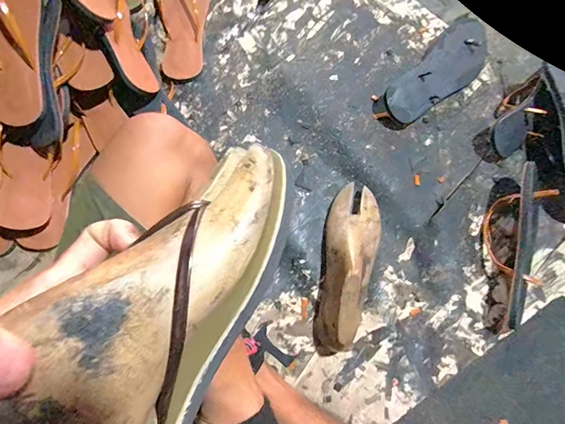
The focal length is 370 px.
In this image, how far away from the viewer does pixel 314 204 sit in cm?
59.5

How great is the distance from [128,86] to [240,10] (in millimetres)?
263

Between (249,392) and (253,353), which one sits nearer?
(249,392)

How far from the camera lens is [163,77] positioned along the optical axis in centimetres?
63.5

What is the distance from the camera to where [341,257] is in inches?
20.13

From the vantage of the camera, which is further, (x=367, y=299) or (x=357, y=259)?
(x=367, y=299)

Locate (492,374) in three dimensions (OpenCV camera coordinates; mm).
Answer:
(297, 230, 526)

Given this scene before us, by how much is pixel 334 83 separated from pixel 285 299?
0.377 metres

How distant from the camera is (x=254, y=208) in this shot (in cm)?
21.0

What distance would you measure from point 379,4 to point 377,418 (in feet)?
2.291

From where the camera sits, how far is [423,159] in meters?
0.617

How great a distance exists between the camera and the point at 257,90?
2.113 feet

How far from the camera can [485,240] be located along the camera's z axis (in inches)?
22.67

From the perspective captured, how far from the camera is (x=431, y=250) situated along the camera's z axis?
0.573 meters

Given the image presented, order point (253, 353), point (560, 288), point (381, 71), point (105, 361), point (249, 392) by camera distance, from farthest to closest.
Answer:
point (381, 71) > point (560, 288) > point (253, 353) > point (249, 392) > point (105, 361)

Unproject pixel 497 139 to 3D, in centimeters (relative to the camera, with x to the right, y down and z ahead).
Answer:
(35.9, -12.1, 61.9)

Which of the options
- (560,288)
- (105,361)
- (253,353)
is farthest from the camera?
(560,288)

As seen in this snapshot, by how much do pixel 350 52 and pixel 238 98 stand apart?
8.63 inches

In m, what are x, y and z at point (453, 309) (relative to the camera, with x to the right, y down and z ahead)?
(0.251, 0.143, 0.545)

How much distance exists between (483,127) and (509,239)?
0.198 meters

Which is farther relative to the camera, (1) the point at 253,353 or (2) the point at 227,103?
(2) the point at 227,103

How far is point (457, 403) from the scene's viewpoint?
52.1 cm

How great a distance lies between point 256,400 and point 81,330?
0.318 meters
